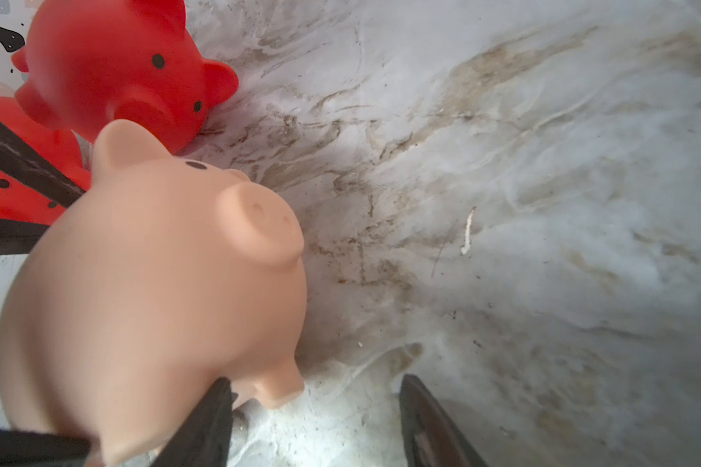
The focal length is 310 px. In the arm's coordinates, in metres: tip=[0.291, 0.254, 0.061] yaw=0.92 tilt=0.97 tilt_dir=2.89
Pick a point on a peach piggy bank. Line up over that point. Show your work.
Peach piggy bank: at (156, 299)
Where the gripper would land: (373, 384)
Gap right in the picture ≈ -0.028 m
Gap up in the picture ≈ 0.022 m
Picture right, in the arm's axes = (cos(yaw), sin(yaw)) = (cos(0.92), sin(0.92)) = (0.606, 0.796)
Picture up, in the arm's axes = (-sin(yaw), cos(yaw)) = (-0.796, 0.606)
Move = gap right * picture right + gap up * picture up = -0.028 * (0.606, 0.796) + 0.022 * (-0.796, 0.606) = (-0.034, -0.009) m
New position = tip + move = (0.291, 0.254) + (-0.034, -0.009) = (0.257, 0.245) m
Distance to move = sqrt((-0.034)^2 + (-0.009)^2) = 0.035 m
Lined up to begin with (within 0.02 m)? 0.035 >= 0.02, so no
